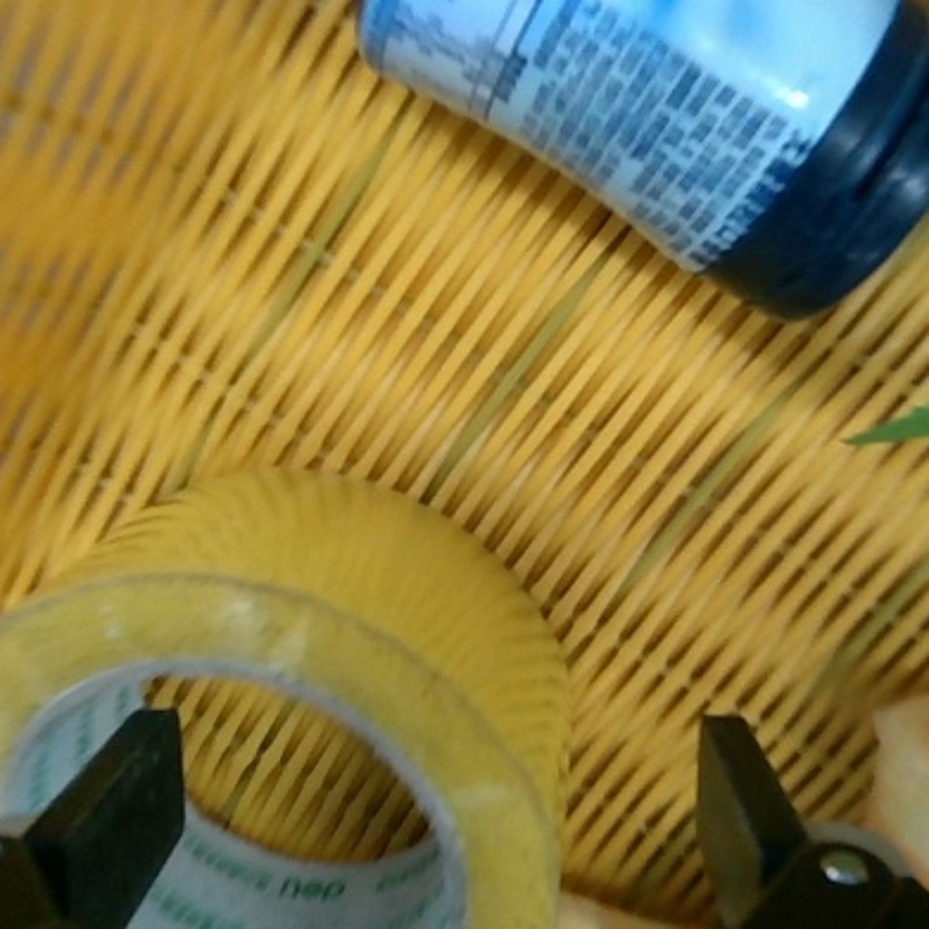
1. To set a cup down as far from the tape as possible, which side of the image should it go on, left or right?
right
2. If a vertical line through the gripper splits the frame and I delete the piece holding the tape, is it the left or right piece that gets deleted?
left
